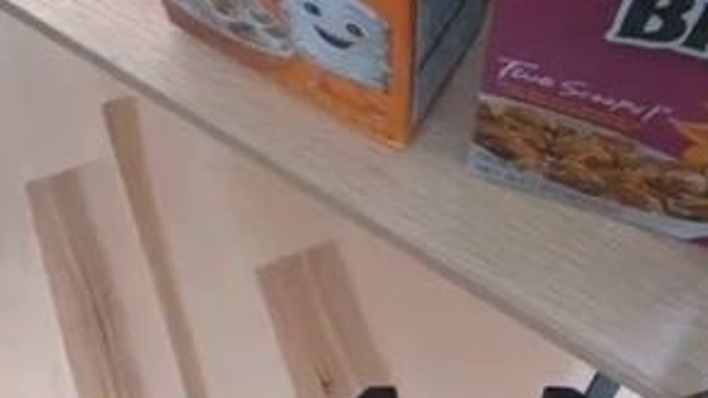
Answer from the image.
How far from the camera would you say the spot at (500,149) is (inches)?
about 7.0in
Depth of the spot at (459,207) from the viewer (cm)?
about 19.4cm
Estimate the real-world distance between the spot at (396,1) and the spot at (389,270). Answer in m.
about 0.209m
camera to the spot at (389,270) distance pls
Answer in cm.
about 34.0cm
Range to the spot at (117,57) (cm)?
about 21.3cm
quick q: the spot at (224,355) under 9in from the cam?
no
